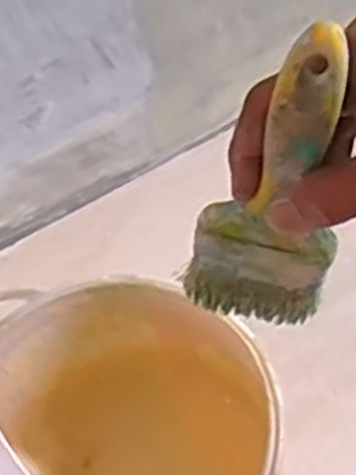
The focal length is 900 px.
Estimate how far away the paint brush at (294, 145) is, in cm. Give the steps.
Edges: (319, 21), (247, 317)
True span across the view ~ 12.4 cm
Span in pixels = sqrt((319 - 247)**2 + (317 - 21)**2) = 305 px
Distance from the camera = focal length * true span / span in pixels = 900 * 12.4 / 305 = 36.6 cm
